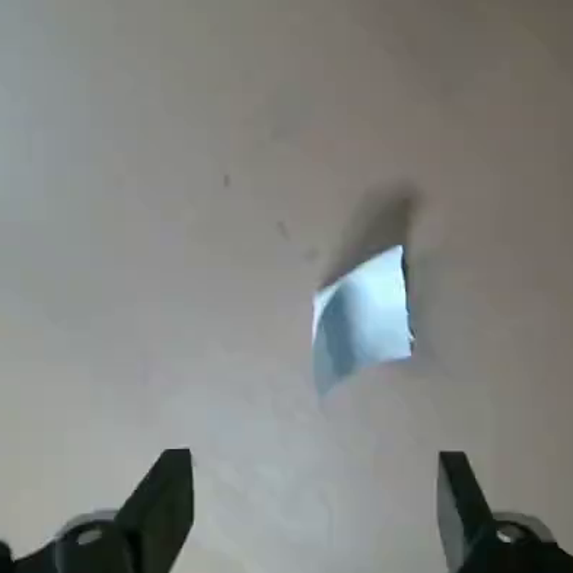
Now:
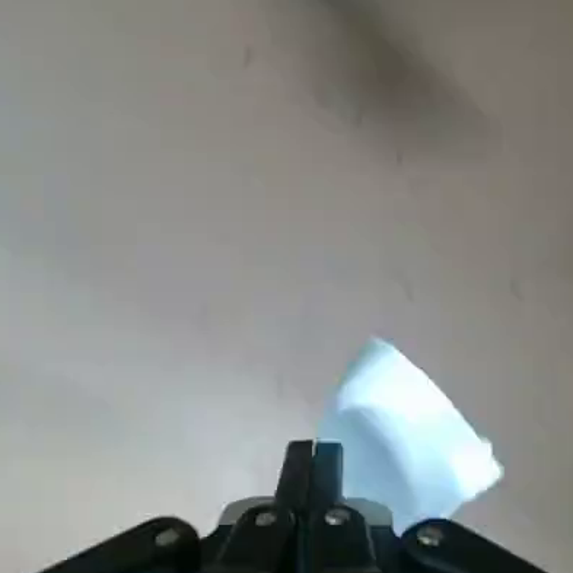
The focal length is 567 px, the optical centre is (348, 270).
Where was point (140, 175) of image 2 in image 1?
[119, 239]
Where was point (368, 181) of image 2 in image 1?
[307, 301]
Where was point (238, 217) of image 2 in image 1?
[189, 297]
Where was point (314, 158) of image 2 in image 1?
[265, 268]
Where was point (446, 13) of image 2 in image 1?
[410, 184]
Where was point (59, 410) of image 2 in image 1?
[5, 402]
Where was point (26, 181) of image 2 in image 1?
[28, 216]
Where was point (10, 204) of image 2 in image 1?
[11, 230]
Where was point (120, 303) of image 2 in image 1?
[76, 334]
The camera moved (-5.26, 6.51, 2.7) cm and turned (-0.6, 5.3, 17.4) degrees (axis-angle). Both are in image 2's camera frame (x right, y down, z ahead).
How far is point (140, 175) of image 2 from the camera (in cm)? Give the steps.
Same point in image 1: (119, 239)
Lens distortion: small
With the camera's turn undone = (119, 239) rotated by (0.6, -5.3, -17.4) degrees = (57, 313)
Disparity in y = 313 − 175 = 138 px
Pixels from centre = 313 − 270 = 43 px
Depth = (focal length × move down − pixels from centre × move ahead) / disparity = (567 × 6.51 − 43 × 2.7) / 138 = (3691.17 − 116.1) / 138 = 3575.07 / 138 = 25.9 cm
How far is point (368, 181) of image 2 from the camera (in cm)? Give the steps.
Same point in image 1: (307, 301)
Lens distortion: small
With the camera's turn undone = (307, 301) rotated by (0.6, -5.3, -17.4) degrees = (265, 314)
Disparity in y = 314 − 181 = 133 px
Pixels from centre = 314 − 270 = 44 px
Depth = (focal length × move down − pixels from centre × move ahead) / disparity = (567 × 6.51 − 44 × 2.7) / 133 = (3691.17 − 118.8) / 133 = 3572.37 / 133 = 26.9 cm
